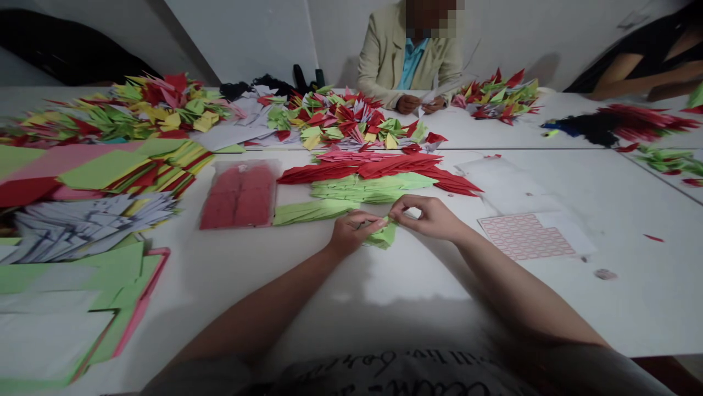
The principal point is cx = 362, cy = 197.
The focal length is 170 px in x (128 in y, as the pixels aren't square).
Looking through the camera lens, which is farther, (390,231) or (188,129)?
(188,129)

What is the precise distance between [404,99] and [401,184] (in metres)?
0.480

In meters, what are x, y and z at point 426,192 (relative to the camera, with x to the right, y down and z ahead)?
(0.163, -0.017, 0.444)

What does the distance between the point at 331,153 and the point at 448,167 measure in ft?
1.105

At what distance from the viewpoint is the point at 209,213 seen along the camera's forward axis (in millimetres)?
360

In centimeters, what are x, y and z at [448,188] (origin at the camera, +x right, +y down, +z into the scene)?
(21.5, -3.2, 43.5)

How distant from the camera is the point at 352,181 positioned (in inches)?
16.13

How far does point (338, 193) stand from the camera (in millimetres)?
406

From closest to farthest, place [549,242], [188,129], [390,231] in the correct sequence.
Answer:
1. [390,231]
2. [549,242]
3. [188,129]

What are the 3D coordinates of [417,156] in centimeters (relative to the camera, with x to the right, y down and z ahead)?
(13.9, -13.8, 43.8)

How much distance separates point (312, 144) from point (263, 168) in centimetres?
16.8

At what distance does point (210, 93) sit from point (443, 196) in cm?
87.6

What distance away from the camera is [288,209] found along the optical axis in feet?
1.261

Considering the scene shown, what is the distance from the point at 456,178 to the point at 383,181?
19.9 centimetres

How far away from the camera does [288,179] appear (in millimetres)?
424

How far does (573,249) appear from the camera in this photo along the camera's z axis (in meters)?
0.364

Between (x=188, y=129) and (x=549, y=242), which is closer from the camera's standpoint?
(x=549, y=242)

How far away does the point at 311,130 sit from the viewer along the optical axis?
0.503 m

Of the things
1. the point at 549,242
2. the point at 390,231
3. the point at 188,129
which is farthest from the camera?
the point at 188,129

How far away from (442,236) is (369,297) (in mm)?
187

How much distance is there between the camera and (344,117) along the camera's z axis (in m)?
0.535

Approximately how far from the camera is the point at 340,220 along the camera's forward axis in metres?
0.296
